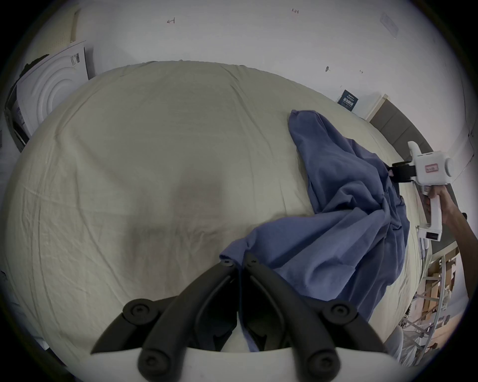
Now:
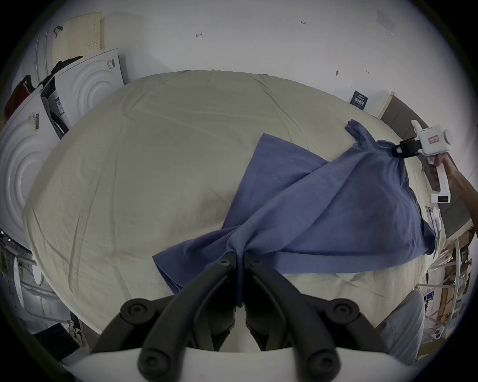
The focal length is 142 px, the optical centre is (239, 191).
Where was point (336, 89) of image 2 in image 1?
[325, 87]
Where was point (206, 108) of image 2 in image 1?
[133, 121]
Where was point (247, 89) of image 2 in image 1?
[209, 83]
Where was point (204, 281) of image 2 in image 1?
on the gripper
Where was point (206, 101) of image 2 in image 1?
[140, 107]
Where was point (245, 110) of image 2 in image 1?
[187, 118]
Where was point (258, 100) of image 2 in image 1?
[217, 99]
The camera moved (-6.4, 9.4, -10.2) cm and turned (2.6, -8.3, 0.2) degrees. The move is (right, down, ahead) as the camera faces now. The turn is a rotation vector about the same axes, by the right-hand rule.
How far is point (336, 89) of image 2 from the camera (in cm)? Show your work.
Same point in image 1: (325, 87)
Lens distortion: too large to triangulate
Depth ~ 72.4 cm
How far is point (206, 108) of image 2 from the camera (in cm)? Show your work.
Same point in image 1: (133, 121)
Lens distortion: too large to triangulate
Depth ~ 29.3 cm
